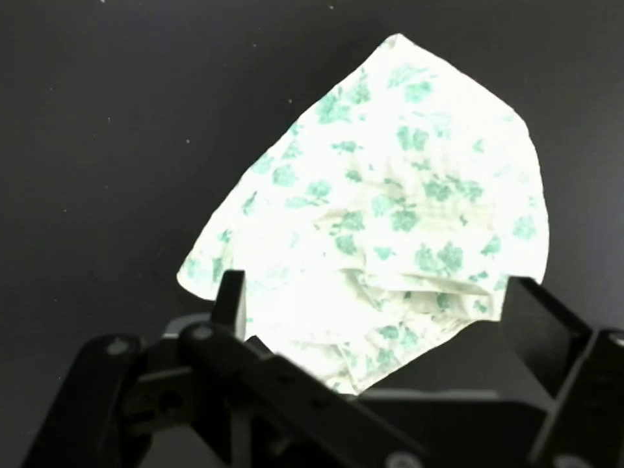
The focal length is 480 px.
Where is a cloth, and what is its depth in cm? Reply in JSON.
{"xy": [378, 223], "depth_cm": 25.2}
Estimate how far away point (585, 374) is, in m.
0.095
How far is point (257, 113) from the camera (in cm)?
24.0
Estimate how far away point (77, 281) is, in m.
0.288
